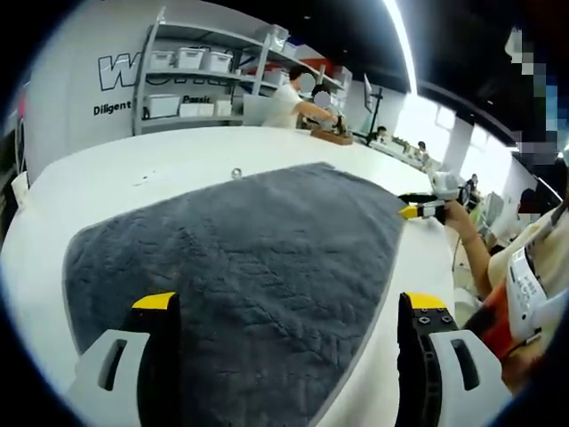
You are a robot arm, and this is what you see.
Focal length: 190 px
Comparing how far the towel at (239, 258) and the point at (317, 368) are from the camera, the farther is the towel at (239, 258).
